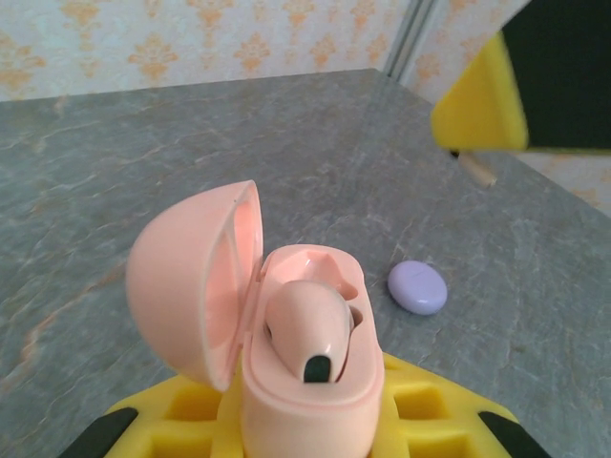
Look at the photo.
farther from viewpoint the pink charging case located at <305, 401> vs the spot at pixel <580, 143>	The spot at pixel <580, 143>
larger camera distance the spot at pixel <461, 350> or the spot at pixel <353, 93>	The spot at pixel <353, 93>
viewer distance to the spot at pixel <332, 212>	375 millimetres
